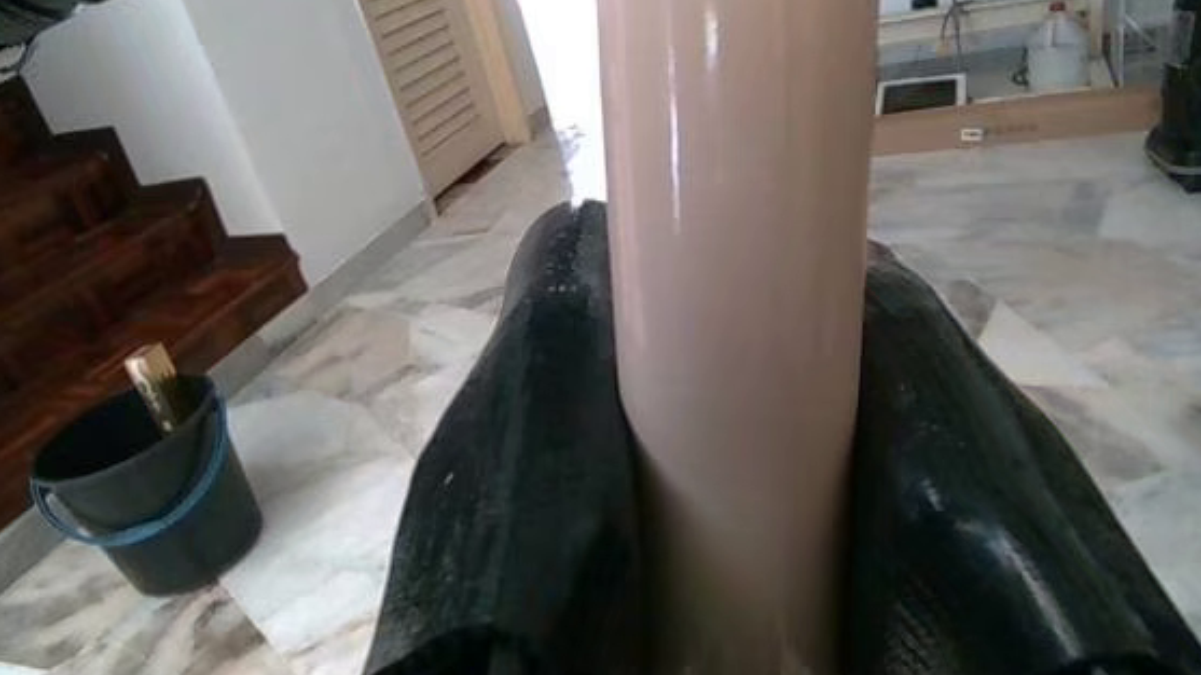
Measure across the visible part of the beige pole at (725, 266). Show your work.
Actual span ≈ 1.7 cm
Edge pixels: (613, 266), (863, 266)
Span in pixels = 863 − 613 = 250 px
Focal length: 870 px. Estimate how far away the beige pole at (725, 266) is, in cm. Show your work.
Distance from the camera = focal length × actual span ÷ span in pixels = 870 × 1.7 ÷ 250 = 5.9 cm
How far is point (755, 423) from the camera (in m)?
0.059
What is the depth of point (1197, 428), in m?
1.105
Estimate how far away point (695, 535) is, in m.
0.062
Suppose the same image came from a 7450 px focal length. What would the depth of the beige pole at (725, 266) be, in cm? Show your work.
Distance from the camera = focal length × actual span ÷ span in pixels = 7450 × 1.7 ÷ 250 = 50.7 cm
